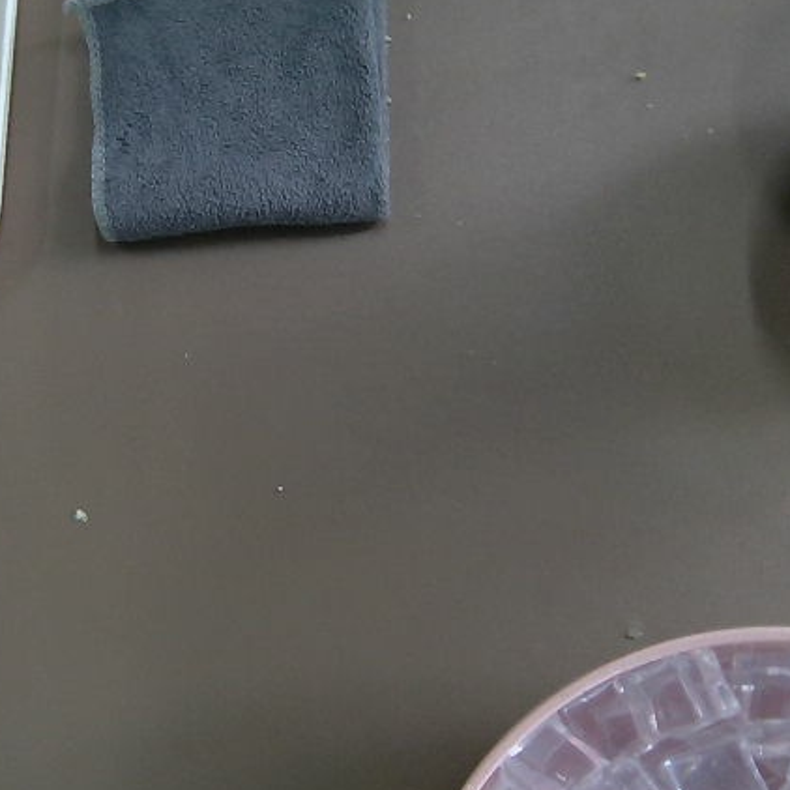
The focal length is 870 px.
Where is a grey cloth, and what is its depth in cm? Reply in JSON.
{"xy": [240, 87], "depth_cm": 36.3}
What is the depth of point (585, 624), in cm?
32.2
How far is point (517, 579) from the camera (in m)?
0.328
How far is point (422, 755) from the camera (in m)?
0.324
